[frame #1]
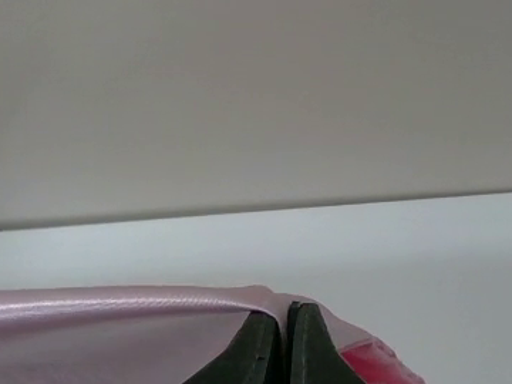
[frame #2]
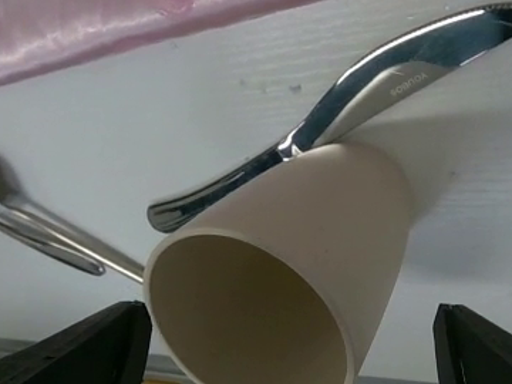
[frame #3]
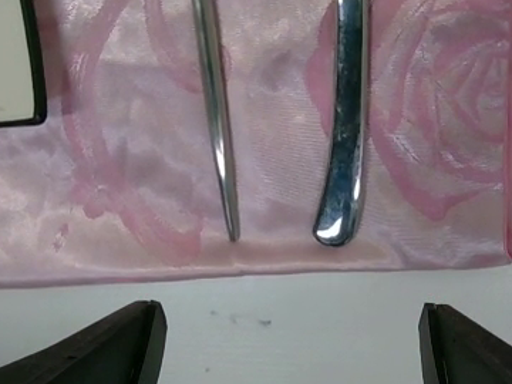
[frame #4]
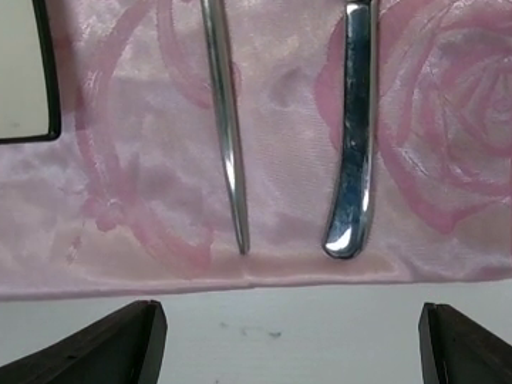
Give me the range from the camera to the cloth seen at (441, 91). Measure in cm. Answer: ~21.0 cm
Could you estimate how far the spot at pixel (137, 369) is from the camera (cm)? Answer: ~13.6 cm
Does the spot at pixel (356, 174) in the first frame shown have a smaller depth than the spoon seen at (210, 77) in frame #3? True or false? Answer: False
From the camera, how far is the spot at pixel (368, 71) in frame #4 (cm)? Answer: ~21.3 cm
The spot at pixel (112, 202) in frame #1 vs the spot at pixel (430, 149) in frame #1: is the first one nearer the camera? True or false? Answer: False
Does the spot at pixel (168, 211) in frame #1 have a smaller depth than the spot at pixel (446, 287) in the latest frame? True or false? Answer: False
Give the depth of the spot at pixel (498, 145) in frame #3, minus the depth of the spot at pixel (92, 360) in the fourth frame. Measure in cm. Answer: 9.8 cm
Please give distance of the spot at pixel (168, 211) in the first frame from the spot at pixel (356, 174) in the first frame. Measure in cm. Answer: ~30.7 cm
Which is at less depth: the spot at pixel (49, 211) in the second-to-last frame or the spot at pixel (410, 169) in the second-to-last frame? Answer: The spot at pixel (410, 169) in the second-to-last frame
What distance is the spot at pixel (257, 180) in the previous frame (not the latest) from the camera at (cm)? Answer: ~24.0 cm
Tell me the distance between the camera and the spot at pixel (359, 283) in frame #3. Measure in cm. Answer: ~25.6 cm
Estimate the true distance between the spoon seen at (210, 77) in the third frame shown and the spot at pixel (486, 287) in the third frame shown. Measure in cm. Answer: ~15.1 cm
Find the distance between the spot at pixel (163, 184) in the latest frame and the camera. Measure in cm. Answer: ~24.8 cm
